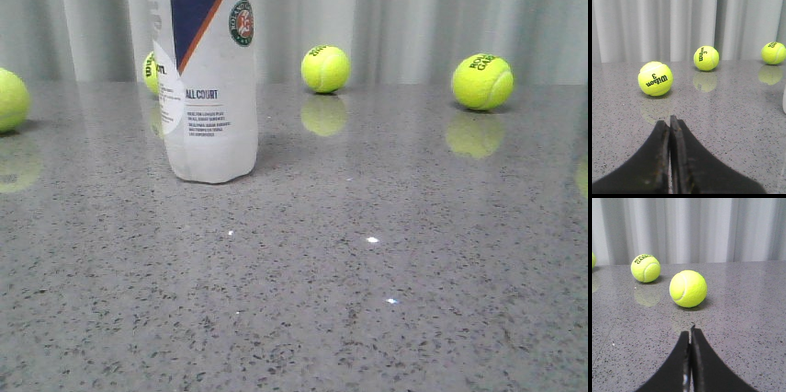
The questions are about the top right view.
**Tell me how wide the ball at pixel x=655, y=78 is. Answer in centimeters. Round it.**
7 centimeters

